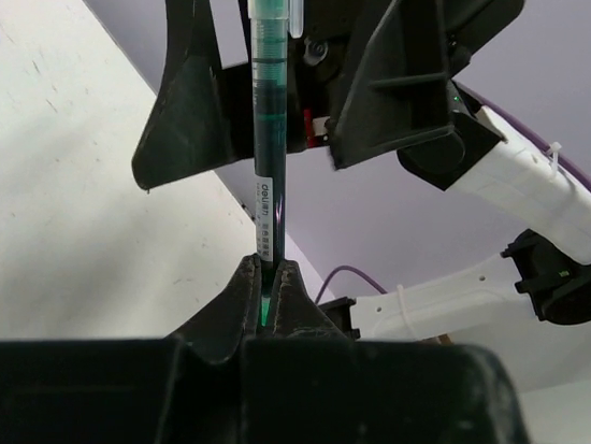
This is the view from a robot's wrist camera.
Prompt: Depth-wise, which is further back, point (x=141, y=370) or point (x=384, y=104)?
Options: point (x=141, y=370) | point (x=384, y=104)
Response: point (x=384, y=104)

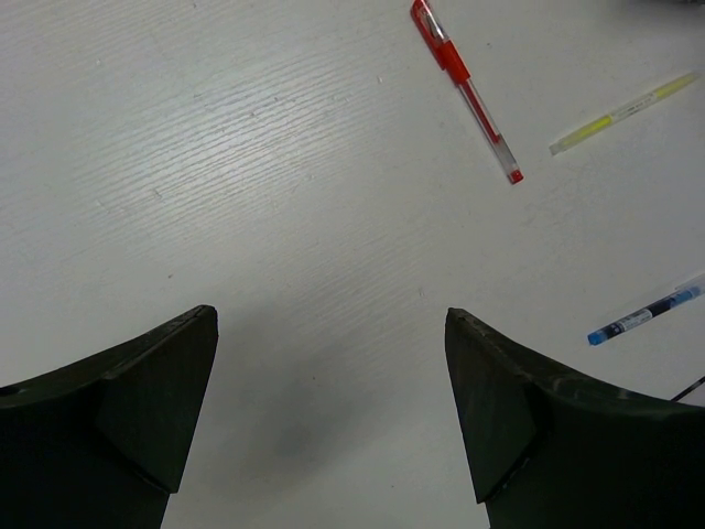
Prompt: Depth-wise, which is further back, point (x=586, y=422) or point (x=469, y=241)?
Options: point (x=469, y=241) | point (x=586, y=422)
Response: point (x=469, y=241)

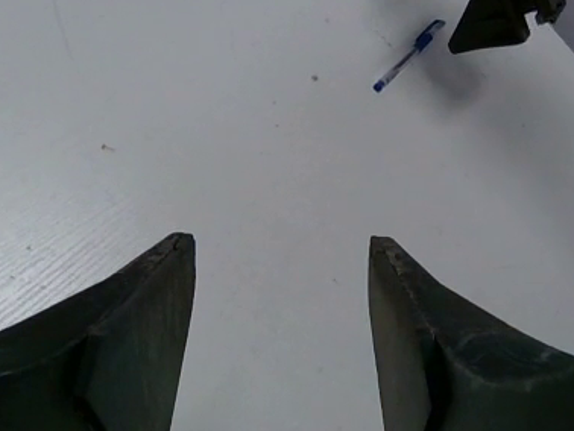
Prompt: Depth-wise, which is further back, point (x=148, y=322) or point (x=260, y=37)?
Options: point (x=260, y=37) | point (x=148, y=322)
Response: point (x=260, y=37)

